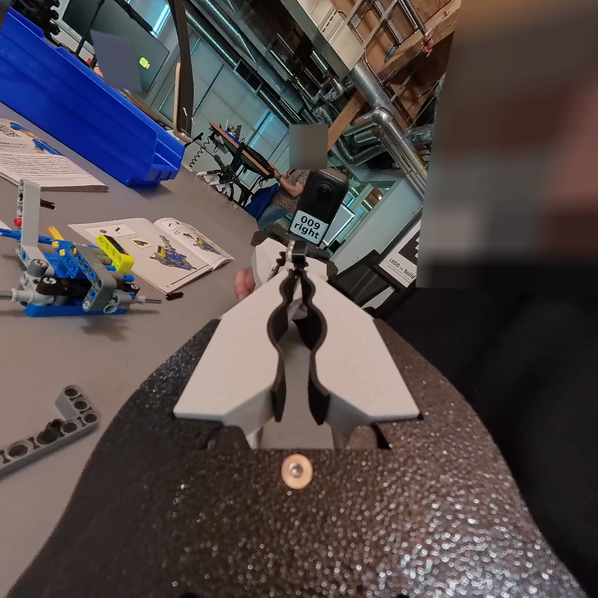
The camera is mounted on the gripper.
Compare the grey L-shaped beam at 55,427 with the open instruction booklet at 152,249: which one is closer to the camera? The grey L-shaped beam, by the look of it.
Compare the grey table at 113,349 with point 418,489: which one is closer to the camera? Point 418,489, by the look of it.
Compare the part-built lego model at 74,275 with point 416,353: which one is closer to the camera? Point 416,353, by the look of it.
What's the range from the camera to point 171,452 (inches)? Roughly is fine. It's roughly 2 in from the lens.
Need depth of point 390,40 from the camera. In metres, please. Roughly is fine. Point 390,40 sits about 3.26 m away.
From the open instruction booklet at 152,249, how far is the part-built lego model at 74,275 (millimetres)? Best guess: 147 mm.
